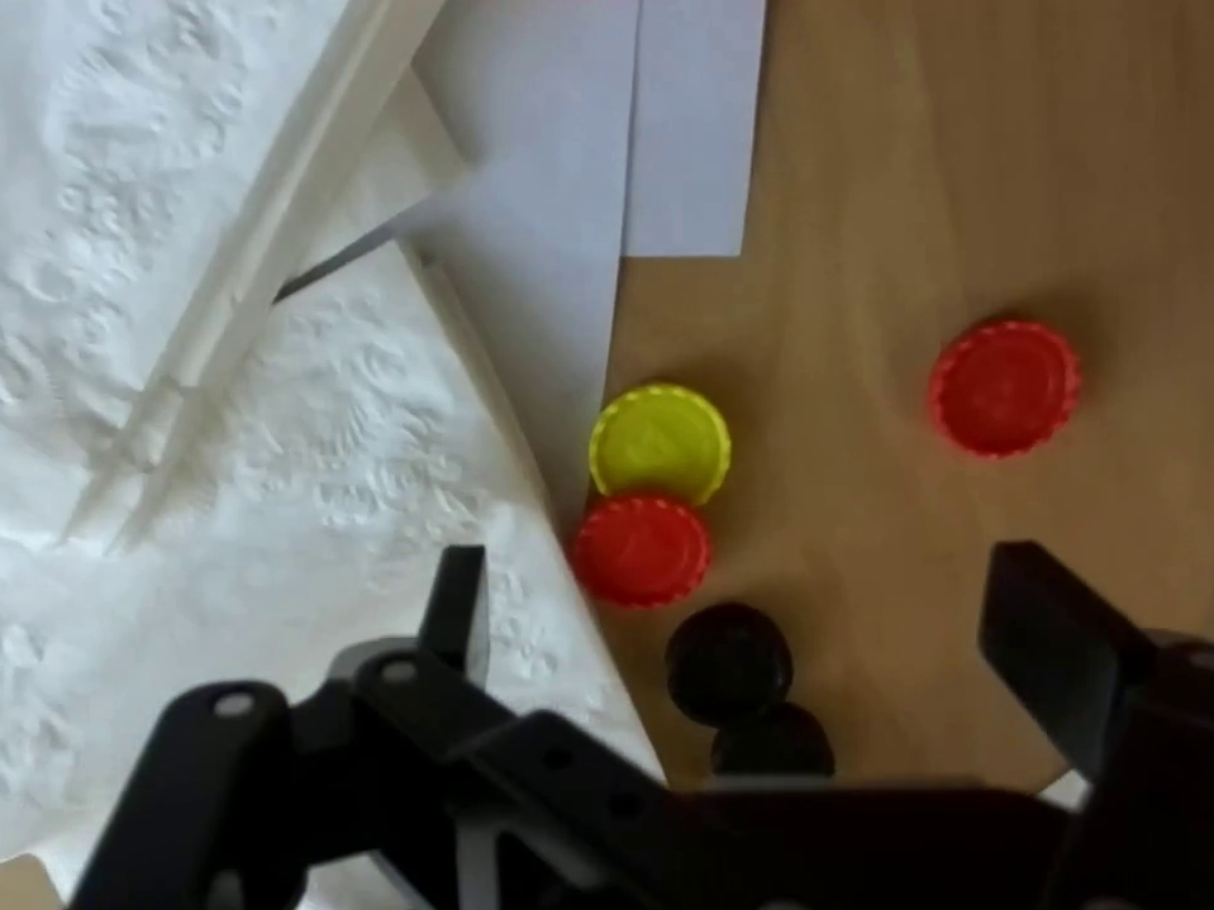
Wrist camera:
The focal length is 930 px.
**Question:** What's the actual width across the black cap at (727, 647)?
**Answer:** Probably around 3.0 cm.

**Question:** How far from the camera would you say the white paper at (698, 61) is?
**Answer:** Looks like 18.3 cm.

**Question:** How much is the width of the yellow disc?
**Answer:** 3.1 cm, roughly.

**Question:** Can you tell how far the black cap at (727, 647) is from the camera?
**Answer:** Around 22.4 cm.

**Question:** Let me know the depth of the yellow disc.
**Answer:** Around 20.8 cm.

